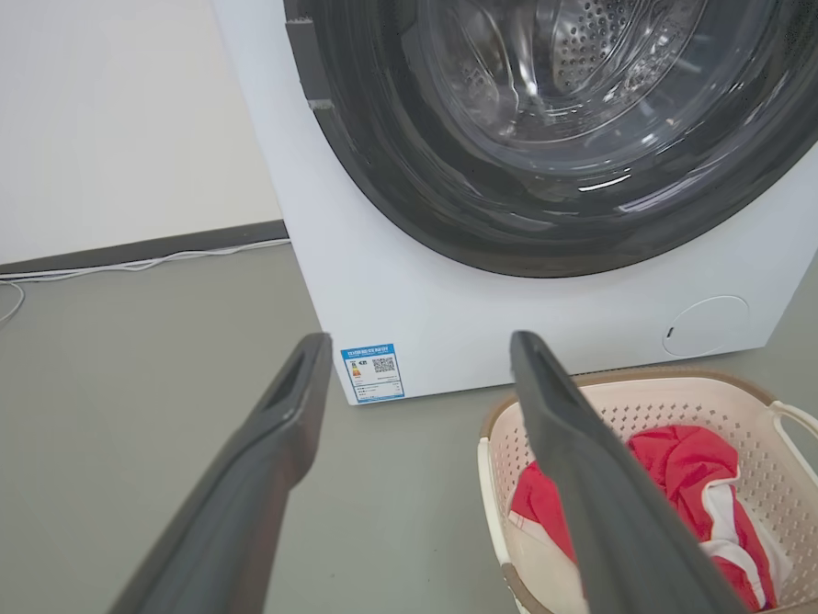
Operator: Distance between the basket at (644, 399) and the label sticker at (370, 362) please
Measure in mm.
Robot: 329 mm
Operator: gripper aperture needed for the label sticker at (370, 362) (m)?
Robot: 0.067 m
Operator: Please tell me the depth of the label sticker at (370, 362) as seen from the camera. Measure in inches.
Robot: 23.2 in
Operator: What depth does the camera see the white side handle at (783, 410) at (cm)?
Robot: 42.1 cm
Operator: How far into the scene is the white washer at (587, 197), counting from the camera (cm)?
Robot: 45.5 cm
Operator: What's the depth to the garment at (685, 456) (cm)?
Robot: 46.3 cm
